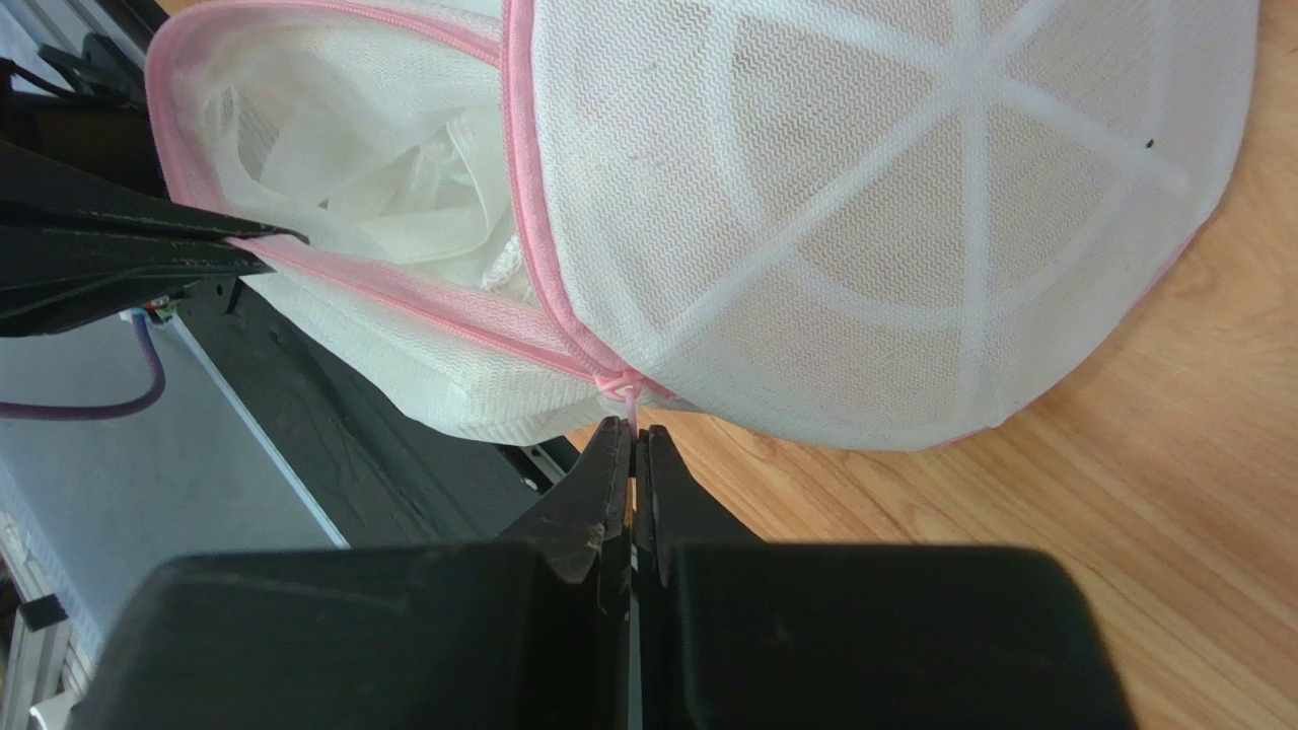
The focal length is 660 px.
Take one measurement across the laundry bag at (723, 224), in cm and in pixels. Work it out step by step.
True span ~ 23.5 cm
Endpoints: (275, 224), (1201, 224)
Span in the image = 1201 - 275 = 926 px
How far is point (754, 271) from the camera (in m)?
0.119
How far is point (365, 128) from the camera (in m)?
0.189
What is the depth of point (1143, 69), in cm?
12.9
